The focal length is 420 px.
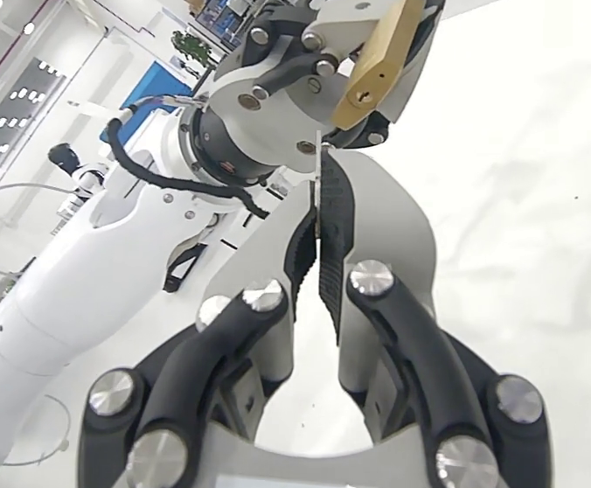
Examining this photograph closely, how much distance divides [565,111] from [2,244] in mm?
6210

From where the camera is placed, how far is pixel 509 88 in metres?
0.382

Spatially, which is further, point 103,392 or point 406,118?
point 406,118

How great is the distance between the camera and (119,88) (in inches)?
223.12

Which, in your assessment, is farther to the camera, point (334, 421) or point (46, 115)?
point (46, 115)

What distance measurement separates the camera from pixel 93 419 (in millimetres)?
75

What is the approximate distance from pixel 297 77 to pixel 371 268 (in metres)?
0.135

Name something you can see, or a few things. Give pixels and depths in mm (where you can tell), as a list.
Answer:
- brass lock (380,61)
- key (316,157)
- keyhole (360,97): 185 mm

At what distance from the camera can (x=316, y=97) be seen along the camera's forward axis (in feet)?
0.668

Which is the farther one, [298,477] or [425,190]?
[425,190]

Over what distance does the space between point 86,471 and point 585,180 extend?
0.328 meters

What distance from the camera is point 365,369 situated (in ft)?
0.304

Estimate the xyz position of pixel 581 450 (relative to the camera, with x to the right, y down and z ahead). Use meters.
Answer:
(0.149, 0.107, 0.224)

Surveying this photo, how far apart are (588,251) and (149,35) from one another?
257.21 inches

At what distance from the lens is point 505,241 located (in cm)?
31.8

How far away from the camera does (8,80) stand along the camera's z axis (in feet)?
17.215

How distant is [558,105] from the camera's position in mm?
326

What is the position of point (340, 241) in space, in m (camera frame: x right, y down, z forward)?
(0.012, -0.001, 0.105)
